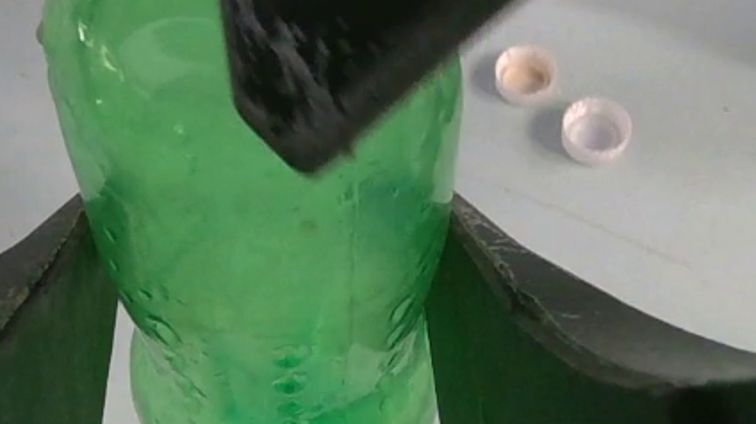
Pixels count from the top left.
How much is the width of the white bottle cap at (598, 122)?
3.2 centimetres
